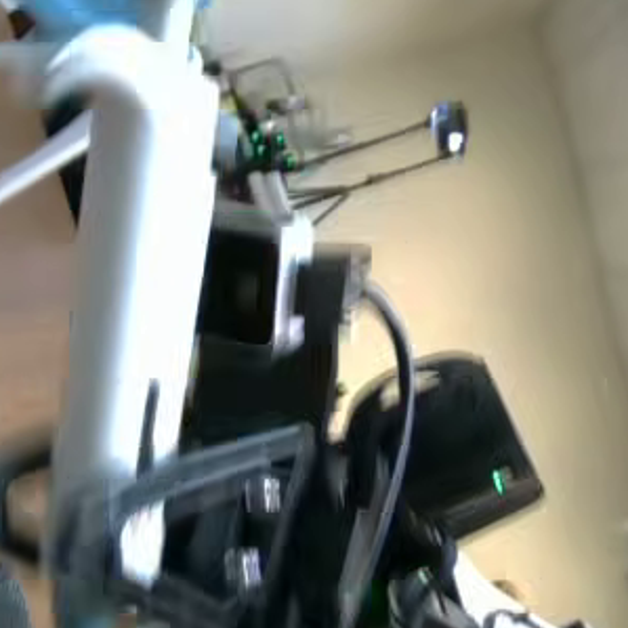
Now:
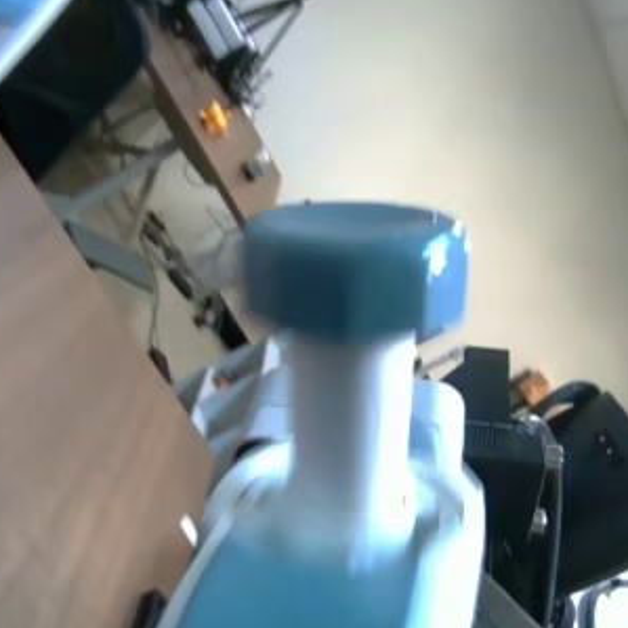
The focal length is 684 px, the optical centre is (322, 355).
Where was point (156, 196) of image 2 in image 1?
hidden
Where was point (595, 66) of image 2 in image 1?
[599, 304]
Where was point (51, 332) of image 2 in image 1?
[66, 377]
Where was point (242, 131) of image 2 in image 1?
hidden
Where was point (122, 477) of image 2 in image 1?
hidden
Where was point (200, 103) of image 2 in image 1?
hidden
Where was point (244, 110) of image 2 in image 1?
hidden
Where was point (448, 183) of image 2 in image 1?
hidden
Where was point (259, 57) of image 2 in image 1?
hidden
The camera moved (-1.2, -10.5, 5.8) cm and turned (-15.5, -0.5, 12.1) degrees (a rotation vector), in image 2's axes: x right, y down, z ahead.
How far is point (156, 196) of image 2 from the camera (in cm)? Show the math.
Same point in image 1: hidden, so can't triangulate
Depth by eye ≈ 318.0 cm
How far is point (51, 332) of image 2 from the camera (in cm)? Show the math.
Same point in image 1: (66, 377)
Lens distortion: small
Without the rotation = (66, 377) rotated by (15.5, 0.5, -12.1) degrees = (59, 245)
Shift in y = 245 − 332 = -87 px
Pixels from centre = 245 − 355 = -110 px
Depth = (focal length × move down − pixels from centre × move ahead) ÷ shift = (684 × (-10.5) − (-110) × 5.8) ÷ (-87) = (-7182 − (-638)) ÷ (-87) = -6544 ÷ (-87) = 75.2 cm
